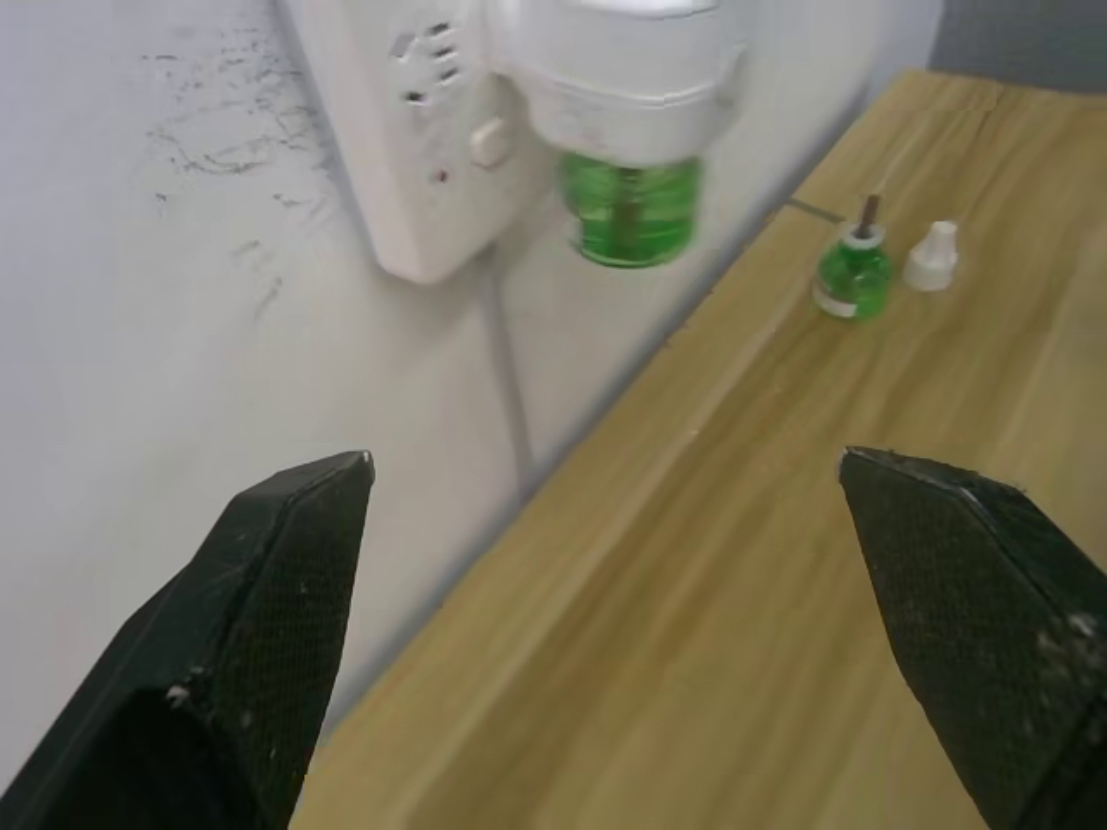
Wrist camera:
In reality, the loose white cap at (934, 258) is 1.0 inches wide.
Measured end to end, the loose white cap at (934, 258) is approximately 1.7 inches.
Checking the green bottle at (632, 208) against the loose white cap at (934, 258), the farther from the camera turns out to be the loose white cap.
